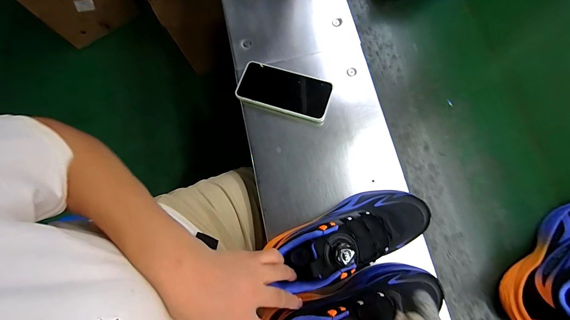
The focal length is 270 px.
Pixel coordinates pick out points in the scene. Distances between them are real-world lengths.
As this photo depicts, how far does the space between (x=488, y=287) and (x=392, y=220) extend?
8.41 inches

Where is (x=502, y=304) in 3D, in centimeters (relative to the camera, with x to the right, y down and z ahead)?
(32.2, 21.3, 38.3)

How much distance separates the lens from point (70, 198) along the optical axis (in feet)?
0.844

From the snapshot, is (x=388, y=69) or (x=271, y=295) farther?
(x=388, y=69)

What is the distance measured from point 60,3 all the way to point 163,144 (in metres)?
0.698

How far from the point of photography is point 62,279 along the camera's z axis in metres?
0.181

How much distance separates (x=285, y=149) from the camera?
45.1cm

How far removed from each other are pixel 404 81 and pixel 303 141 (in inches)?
8.95

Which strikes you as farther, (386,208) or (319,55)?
(319,55)

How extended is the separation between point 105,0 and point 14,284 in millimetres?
1441

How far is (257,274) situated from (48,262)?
0.163 meters

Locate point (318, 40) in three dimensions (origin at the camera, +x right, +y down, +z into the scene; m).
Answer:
(0.065, -0.226, 0.507)

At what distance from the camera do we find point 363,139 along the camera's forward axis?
460 mm

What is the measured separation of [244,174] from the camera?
1.715 feet

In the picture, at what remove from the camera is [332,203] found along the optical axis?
425 millimetres

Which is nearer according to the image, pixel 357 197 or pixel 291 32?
pixel 357 197

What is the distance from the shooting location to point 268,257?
28.9 cm

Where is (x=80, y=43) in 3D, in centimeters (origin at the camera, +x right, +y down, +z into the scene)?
(-100.9, -58.1, 138.9)

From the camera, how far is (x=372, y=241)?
1.083 ft

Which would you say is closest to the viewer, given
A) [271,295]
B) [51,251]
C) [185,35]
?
[51,251]

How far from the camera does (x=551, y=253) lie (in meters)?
0.368

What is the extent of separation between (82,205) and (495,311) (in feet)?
1.846

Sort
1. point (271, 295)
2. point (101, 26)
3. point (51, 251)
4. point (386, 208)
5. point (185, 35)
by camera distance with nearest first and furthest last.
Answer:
point (51, 251) → point (271, 295) → point (386, 208) → point (185, 35) → point (101, 26)
